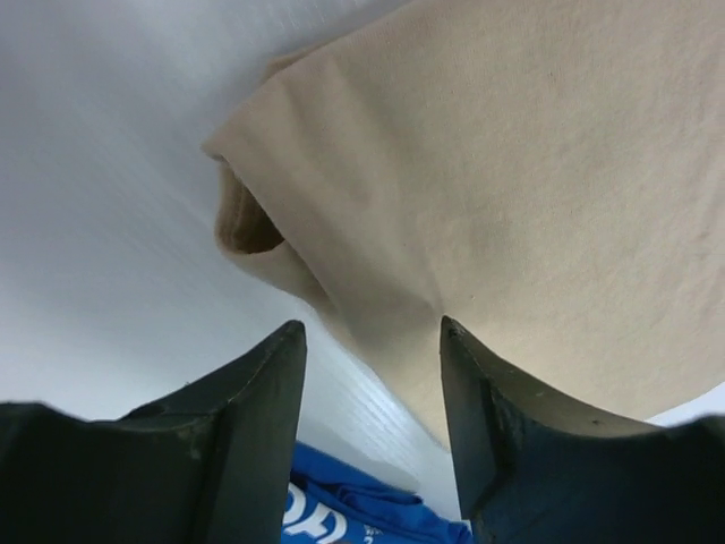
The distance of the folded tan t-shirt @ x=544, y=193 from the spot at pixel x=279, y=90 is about 0.10 m.
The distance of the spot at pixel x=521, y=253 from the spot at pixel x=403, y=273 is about 0.05 m.
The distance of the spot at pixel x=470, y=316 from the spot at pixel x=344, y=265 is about 0.06 m.
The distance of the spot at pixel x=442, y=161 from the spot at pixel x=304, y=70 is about 0.05 m.
